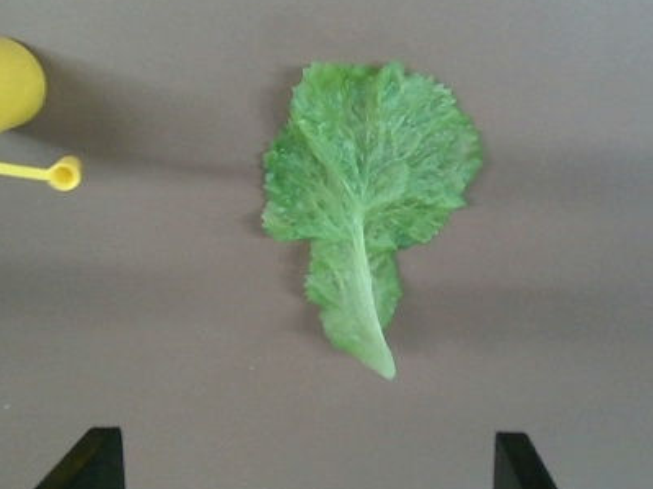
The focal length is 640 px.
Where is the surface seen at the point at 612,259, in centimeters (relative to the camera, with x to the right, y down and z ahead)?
(17.7, 0.9, 38.2)

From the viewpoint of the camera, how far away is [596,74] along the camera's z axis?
342 millimetres

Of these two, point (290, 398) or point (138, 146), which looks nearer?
point (138, 146)

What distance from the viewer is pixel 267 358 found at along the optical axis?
39.9 cm

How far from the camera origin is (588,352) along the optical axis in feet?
1.33

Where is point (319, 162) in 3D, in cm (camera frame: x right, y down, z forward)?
(-0.3, -4.5, 34.3)

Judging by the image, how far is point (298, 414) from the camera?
1.357ft

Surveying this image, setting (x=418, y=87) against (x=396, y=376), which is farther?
(x=396, y=376)

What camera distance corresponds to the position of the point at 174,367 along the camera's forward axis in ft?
1.31

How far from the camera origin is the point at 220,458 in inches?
16.69

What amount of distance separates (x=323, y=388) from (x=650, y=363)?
215 millimetres

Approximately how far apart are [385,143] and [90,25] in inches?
6.49

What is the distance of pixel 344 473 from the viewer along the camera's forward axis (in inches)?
16.98

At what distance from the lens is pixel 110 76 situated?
337 mm

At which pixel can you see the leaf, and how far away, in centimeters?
[369, 172], 33.7 centimeters

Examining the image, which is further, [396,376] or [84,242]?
[396,376]

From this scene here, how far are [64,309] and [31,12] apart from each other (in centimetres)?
16.8

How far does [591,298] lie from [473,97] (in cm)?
15.0
